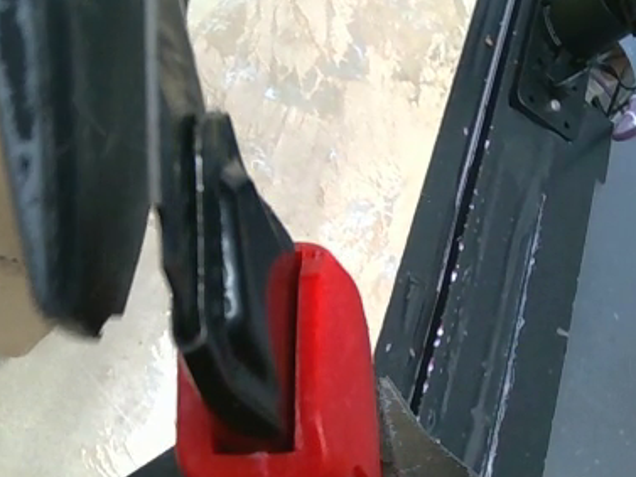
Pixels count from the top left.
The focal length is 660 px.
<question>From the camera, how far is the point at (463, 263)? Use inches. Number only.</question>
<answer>18.1</answer>
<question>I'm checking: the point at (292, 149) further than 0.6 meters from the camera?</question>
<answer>no</answer>
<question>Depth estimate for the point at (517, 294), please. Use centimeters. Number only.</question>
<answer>47.2</answer>
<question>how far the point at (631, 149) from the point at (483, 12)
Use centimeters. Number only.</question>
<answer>18.5</answer>
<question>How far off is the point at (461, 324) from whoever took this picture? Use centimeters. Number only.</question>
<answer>44.4</answer>
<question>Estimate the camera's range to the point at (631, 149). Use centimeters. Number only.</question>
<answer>58.1</answer>
